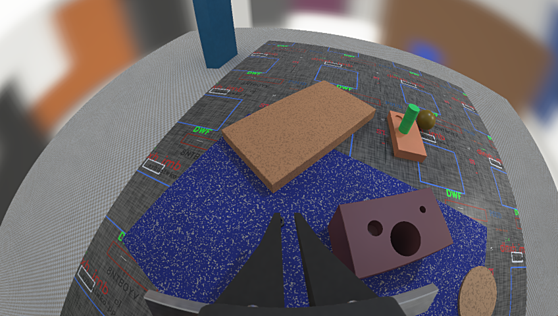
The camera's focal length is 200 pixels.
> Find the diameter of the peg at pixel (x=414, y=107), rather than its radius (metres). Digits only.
0.02
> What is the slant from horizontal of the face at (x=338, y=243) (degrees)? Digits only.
90
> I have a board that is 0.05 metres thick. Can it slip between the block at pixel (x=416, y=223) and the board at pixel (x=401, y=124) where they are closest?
Yes
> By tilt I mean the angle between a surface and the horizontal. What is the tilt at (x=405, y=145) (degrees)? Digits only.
0
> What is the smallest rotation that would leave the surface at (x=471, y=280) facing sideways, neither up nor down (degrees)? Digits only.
90
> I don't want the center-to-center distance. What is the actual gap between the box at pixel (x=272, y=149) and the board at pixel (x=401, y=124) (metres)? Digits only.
0.03
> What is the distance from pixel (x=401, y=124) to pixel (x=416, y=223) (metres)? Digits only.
0.19
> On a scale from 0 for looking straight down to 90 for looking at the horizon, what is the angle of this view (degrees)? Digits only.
40
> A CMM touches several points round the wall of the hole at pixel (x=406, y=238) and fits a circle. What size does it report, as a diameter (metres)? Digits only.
0.03
